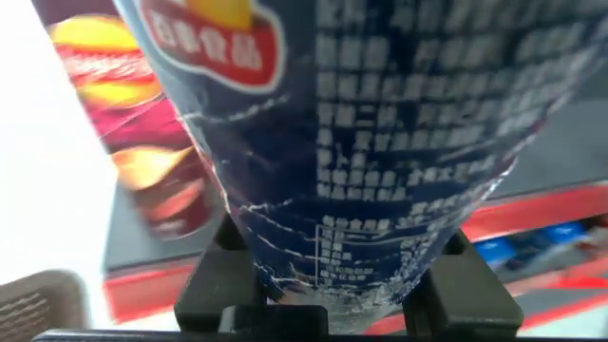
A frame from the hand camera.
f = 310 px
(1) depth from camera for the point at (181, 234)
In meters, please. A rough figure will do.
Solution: Its depth is about 0.26 m.
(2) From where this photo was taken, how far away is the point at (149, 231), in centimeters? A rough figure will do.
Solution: It's about 25 cm away.
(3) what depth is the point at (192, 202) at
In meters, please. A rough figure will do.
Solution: About 0.25 m.
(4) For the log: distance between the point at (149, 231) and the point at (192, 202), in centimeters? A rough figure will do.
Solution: Roughly 5 cm in a straight line.
